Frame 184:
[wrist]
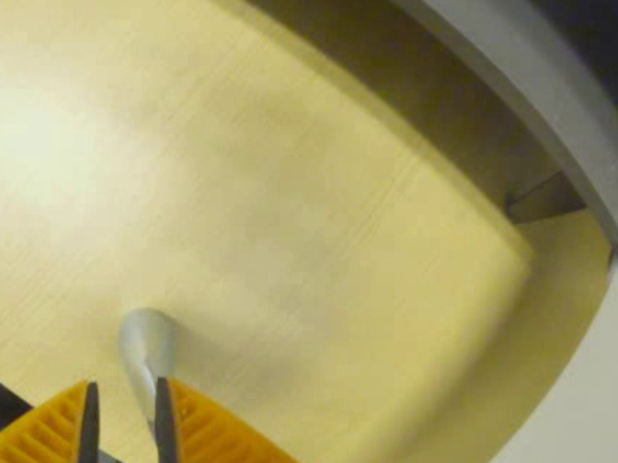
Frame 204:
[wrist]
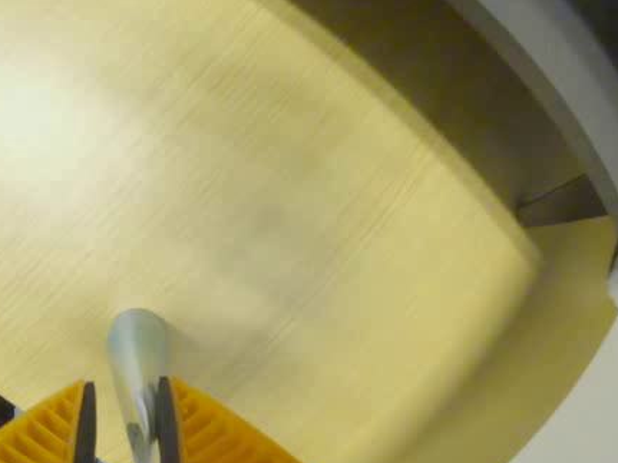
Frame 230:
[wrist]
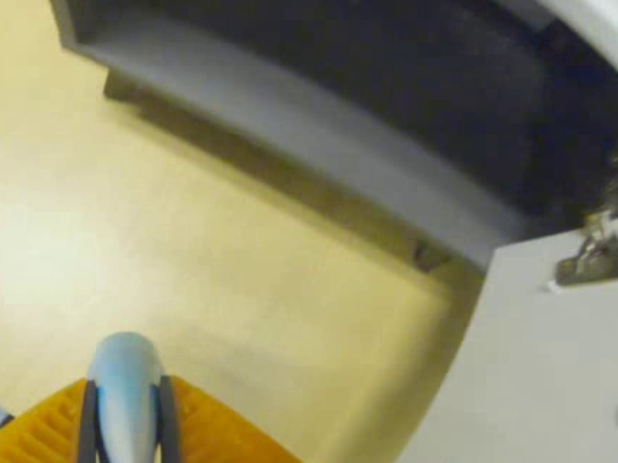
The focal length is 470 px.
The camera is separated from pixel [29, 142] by 0.35m.
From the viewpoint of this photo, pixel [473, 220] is 0.33m away.
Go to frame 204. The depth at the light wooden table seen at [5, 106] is 0.19m.
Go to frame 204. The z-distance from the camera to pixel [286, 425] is 0.26m.
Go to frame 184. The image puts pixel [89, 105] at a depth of 0.22m.
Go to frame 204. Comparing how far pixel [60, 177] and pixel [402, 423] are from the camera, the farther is pixel [402, 423].
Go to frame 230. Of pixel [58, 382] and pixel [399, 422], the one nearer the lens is pixel [58, 382].
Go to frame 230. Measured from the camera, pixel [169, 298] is 0.36m away.
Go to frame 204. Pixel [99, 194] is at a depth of 0.21m.
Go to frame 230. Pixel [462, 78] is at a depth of 0.36m.
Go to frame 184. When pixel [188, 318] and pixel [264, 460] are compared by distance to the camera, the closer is pixel [264, 460].
